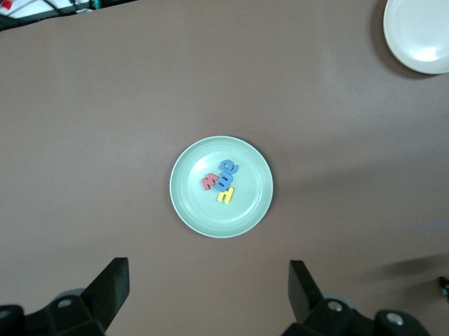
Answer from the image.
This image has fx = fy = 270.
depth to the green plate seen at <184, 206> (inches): 21.4
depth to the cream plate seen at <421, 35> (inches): 20.3
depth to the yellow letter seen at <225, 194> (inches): 21.4
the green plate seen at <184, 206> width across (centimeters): 20.1
